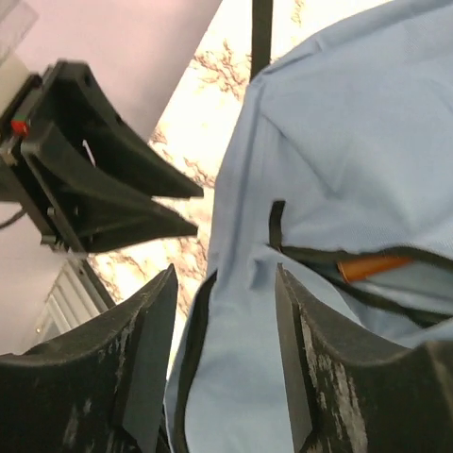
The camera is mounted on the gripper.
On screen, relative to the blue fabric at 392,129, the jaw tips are lower.
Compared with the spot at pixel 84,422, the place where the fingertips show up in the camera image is higher.
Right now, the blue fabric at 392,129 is 17.9cm from the gripper tips.
